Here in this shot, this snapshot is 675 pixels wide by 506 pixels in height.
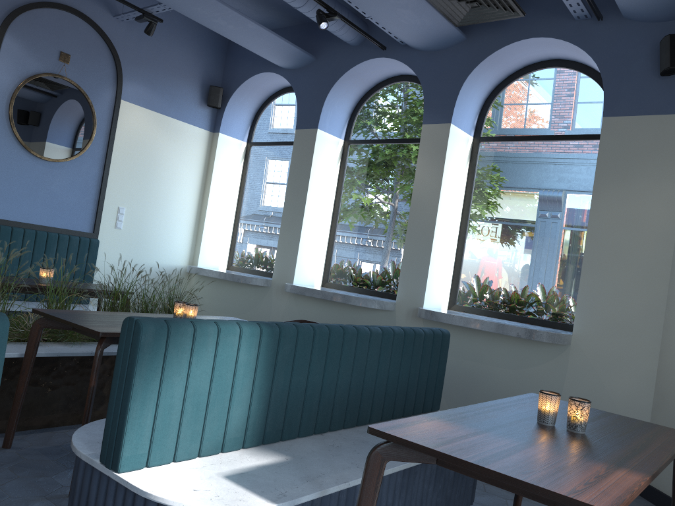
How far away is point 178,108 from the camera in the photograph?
6.89 meters

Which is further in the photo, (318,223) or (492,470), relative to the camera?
(318,223)

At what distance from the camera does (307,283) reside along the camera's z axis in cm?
639

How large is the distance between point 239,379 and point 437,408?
1.71 m

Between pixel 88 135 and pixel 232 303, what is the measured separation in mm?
2368

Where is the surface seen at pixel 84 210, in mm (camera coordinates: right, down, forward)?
(-2649, -445, 6125)

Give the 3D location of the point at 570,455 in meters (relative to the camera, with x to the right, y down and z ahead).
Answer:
(0.71, 0.62, 1.79)

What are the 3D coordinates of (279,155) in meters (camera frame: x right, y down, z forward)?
(-0.72, -1.21, 7.27)

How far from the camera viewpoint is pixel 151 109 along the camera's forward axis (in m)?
6.62

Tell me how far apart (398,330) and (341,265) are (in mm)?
3356

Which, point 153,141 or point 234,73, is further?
point 234,73

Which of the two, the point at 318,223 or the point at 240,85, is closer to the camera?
the point at 318,223

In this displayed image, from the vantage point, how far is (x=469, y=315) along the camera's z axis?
4.95 metres

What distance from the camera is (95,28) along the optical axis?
5993 millimetres

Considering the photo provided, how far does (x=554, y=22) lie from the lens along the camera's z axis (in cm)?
480

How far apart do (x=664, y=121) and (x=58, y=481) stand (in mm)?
4453

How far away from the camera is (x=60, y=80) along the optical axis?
5783mm

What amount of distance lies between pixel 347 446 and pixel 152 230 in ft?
16.0

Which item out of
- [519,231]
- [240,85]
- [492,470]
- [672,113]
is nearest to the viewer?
[492,470]

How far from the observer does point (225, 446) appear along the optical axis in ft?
7.32

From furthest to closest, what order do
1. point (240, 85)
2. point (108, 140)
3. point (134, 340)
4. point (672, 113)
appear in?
point (240, 85), point (108, 140), point (672, 113), point (134, 340)

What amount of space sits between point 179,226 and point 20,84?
2.29m

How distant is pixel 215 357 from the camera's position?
84.7 inches
